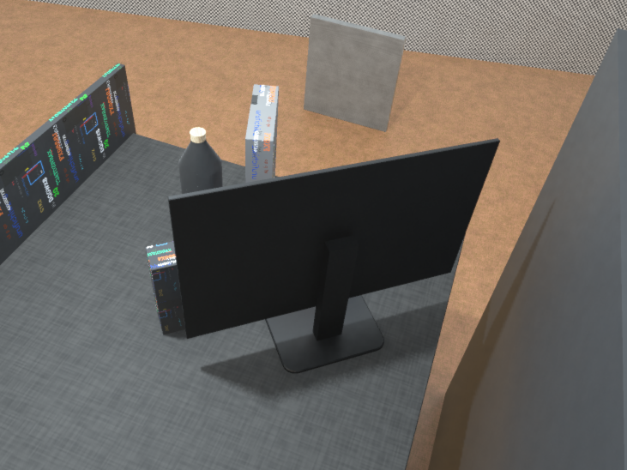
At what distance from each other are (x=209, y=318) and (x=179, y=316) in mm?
133

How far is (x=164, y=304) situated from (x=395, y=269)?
17.91 inches

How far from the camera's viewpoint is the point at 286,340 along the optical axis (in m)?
1.204

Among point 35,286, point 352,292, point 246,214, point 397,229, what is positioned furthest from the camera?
point 35,286

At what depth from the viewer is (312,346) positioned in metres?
1.198

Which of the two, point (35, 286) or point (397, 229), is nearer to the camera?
point (397, 229)

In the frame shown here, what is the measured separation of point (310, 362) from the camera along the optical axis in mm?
1172

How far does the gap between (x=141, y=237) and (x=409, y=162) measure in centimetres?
70.6

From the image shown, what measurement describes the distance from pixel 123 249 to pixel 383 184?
672 mm

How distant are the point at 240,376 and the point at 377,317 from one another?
32.1cm

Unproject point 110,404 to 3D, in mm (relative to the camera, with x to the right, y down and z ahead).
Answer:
(-372, 310, 1089)

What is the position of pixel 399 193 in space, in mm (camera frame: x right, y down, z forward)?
(147, -71, 1013)

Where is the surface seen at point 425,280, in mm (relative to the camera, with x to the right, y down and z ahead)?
(258, 105, 1358)

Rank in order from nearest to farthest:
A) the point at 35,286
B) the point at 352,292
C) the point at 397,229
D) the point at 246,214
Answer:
the point at 246,214
the point at 397,229
the point at 352,292
the point at 35,286

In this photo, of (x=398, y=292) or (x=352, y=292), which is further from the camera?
(x=398, y=292)

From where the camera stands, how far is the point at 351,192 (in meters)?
0.969

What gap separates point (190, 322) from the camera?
1.062 metres

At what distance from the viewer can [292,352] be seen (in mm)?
1186

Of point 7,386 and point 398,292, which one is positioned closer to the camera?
point 7,386

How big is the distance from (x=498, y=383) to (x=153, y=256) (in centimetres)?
68.8

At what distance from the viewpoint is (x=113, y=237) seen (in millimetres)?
1376

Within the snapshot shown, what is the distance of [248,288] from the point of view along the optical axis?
1051mm

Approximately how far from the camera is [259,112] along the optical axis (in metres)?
1.271
